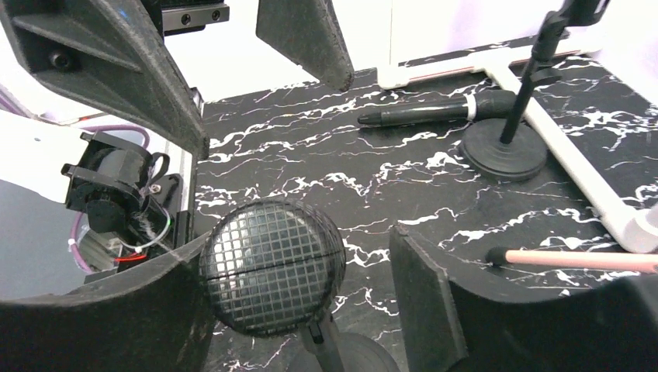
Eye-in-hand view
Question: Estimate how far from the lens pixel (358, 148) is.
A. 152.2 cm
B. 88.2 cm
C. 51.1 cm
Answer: C

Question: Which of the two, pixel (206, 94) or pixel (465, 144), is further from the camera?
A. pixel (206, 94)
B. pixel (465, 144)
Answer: A

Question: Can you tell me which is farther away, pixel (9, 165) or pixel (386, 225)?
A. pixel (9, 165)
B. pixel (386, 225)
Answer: B

